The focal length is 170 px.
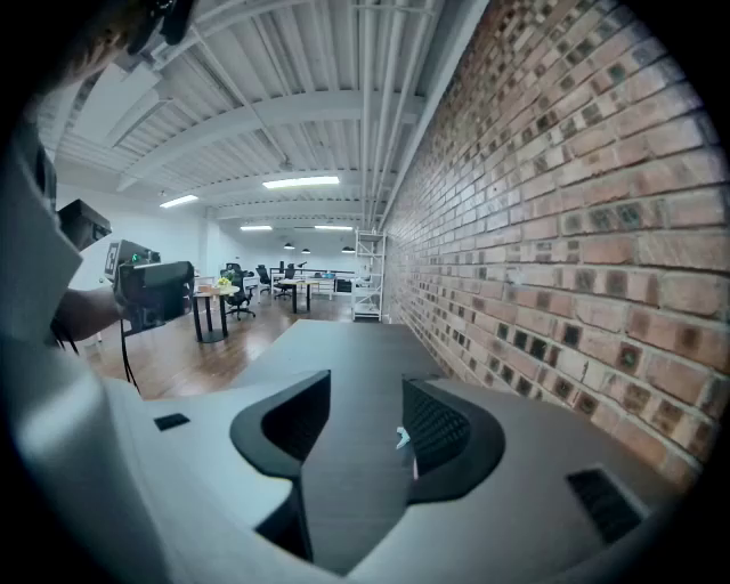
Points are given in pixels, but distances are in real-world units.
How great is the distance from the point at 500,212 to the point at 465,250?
0.252 metres

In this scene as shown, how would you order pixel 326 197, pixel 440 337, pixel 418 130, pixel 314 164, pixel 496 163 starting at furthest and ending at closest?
pixel 326 197, pixel 314 164, pixel 418 130, pixel 440 337, pixel 496 163

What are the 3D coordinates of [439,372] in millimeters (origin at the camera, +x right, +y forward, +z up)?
(314, 651, -376)

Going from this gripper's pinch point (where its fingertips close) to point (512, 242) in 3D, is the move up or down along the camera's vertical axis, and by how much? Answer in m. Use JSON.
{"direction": "up", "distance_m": 0.187}

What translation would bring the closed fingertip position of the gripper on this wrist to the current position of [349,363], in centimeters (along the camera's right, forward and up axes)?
(-6.6, 60.4, -29.3)

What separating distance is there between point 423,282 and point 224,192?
175.24 inches

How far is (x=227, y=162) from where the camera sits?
2.179m

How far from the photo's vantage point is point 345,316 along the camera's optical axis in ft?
13.033

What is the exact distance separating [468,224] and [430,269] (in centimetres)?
48.8

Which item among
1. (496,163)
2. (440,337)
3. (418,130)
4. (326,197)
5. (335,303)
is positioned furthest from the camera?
(335,303)

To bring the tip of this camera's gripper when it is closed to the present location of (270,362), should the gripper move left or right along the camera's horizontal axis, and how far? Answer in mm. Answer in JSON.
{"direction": "left", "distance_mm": 404}

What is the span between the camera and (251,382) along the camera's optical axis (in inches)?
19.34

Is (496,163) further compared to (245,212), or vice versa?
(245,212)

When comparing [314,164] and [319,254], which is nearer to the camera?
[314,164]

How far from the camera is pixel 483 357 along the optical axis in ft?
1.775

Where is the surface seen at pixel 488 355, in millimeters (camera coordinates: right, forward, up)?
(440, 511, -254)

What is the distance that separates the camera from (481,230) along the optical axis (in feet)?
1.952

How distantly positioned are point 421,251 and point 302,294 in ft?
18.040

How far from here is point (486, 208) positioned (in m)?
0.553

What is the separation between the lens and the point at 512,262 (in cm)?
43.6

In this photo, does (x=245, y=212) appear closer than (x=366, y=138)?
No

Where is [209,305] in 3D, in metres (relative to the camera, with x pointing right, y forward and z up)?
(-2.623, 2.252, -0.341)

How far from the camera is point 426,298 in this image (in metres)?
1.208

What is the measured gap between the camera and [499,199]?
1.565ft

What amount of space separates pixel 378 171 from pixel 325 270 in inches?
165.78

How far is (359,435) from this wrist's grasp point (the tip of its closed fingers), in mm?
416

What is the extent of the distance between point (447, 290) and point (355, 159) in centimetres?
278.1
